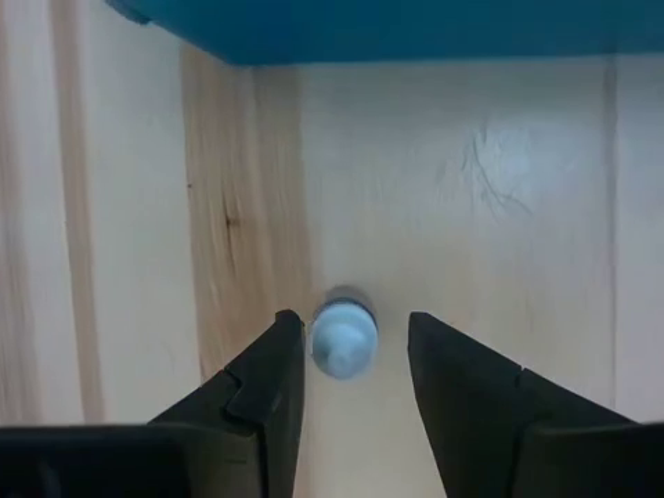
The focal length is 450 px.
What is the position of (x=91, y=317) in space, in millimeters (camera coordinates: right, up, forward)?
(-83, -24, 150)

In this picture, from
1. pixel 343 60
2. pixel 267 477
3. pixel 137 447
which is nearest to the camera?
pixel 137 447

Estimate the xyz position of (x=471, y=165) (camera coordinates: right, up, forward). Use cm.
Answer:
(4.3, 2.6, 14.0)

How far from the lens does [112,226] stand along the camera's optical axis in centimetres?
14.8

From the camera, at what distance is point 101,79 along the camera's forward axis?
0.473 ft

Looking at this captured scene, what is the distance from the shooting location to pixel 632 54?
13.5 centimetres

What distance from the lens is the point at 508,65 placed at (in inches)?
5.39

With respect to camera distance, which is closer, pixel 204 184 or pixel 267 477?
pixel 267 477

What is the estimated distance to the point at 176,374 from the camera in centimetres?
15.0

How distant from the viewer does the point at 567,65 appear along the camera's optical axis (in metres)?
0.136

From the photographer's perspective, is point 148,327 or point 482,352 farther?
point 148,327

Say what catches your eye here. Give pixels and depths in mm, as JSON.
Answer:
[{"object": "small white-capped bottle", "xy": [343, 336], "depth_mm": 127}]

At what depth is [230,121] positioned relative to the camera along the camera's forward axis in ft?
0.469

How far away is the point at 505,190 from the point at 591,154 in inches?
1.08

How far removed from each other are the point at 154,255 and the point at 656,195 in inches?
6.25

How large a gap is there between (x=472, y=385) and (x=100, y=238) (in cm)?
12.9

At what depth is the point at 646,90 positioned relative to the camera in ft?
0.446
